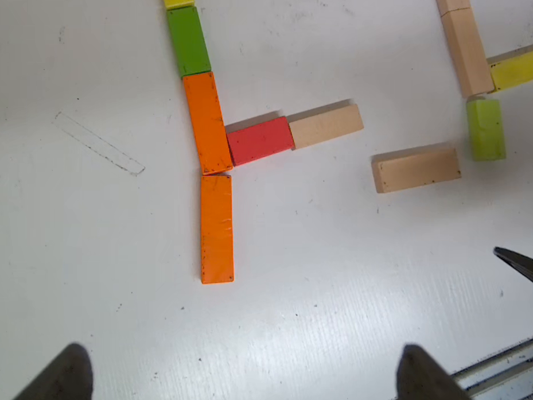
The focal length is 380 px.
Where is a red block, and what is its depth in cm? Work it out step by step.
Location: (259, 140)
Opposite edges: (230, 150), (290, 131)
Size in the image = √((290 − 230)² + (150 − 131)²) = 63 px
Actual size ≈ 6.0 cm
Distance from the camera = focal length × actual size / size in the image = 380 × 6.0 / 63 = 36.2 cm
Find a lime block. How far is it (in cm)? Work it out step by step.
Location: (486, 128)
Opposite edges: (482, 98), (490, 161)
Size in the image = √((490 − 482)² + (161 − 98)²) = 64 px
Actual size ≈ 6.2 cm
Distance from the camera = focal length × actual size / size in the image = 380 × 6.2 / 64 = 36.8 cm
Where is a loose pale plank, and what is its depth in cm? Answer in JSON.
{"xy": [416, 166], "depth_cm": 38.1}
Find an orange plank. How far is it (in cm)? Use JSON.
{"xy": [206, 123], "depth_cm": 35.3}
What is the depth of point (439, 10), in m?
0.43
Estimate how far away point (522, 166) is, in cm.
41.8
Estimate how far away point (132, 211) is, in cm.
34.2
